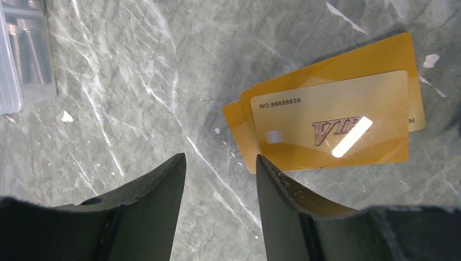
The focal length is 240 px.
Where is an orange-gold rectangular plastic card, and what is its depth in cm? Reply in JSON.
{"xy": [330, 125], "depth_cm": 14.2}
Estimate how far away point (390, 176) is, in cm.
14.7
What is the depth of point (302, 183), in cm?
16.4
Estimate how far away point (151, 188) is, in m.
0.088
